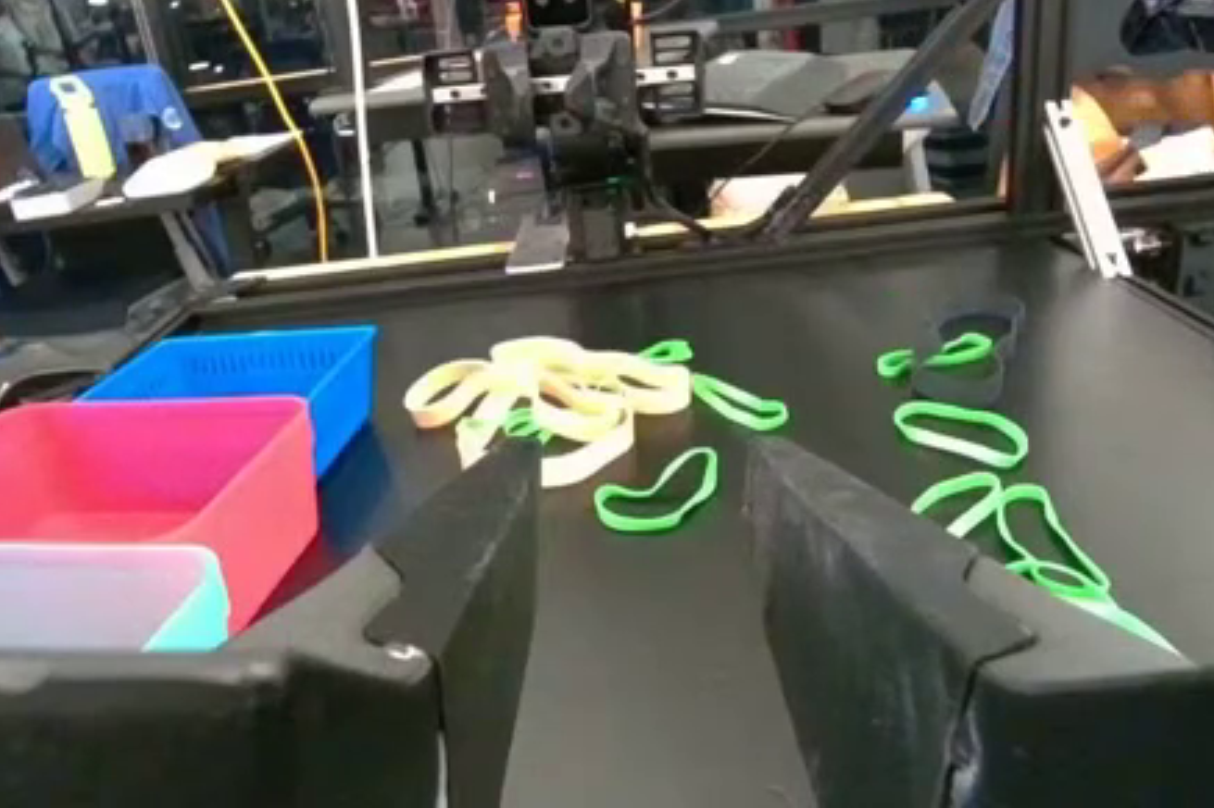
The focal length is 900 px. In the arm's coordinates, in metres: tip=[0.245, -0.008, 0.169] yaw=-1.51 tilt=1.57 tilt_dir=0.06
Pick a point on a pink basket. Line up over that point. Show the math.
Pink basket: pixel (120, 473)
Where the gripper would land: below the image
Gap right in the image ≈ -0.273 m
Gap up in the image ≈ 0.323 m
Image right, in the arm's axes = (cos(yaw), sin(yaw)) = (cos(-1.51), sin(-1.51)) = (0.061, -0.998)
Image up, in the arm's axes = (-sin(yaw), cos(yaw)) = (0.998, 0.061)
Move = gap right × image right + gap up × image up = -0.273 × (0.061, -0.998) + 0.323 × (0.998, 0.061) = (0.306, 0.292) m
New position = tip + move = (0.245, -0.008) + (0.306, 0.292) = (0.551, 0.284) m
Length of the move = √(0.306² + 0.292²) = 0.423 m
Lined up before moving (within 0.02 m)? 0.423 ≥ 0.02, so no
